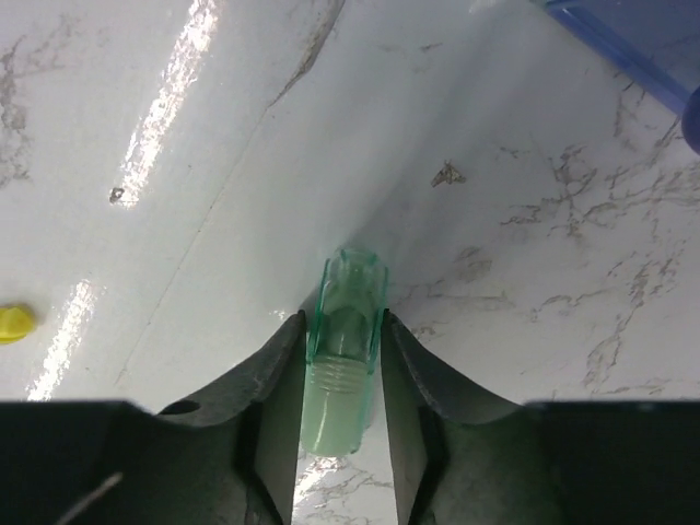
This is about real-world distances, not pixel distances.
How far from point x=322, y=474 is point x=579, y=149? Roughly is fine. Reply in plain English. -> Measured point to point, point x=579, y=149 and point x=322, y=474 are 16 centimetres apart.
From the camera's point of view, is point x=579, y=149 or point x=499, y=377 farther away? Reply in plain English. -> When point x=499, y=377 and point x=579, y=149 are compared by camera distance, the farther is point x=499, y=377.
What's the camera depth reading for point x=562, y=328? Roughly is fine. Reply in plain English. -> Looking through the camera, point x=562, y=328 is about 15 centimetres away.
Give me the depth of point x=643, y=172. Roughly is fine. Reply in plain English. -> The range from the camera to point x=643, y=172 is 13 centimetres.
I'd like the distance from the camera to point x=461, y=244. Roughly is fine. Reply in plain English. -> In this image, the depth of point x=461, y=244 is roughly 14 centimetres.
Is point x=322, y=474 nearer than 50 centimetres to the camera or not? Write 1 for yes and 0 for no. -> 1
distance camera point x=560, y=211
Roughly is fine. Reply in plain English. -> Relative to the camera, point x=560, y=211 sits at a depth of 13 centimetres.
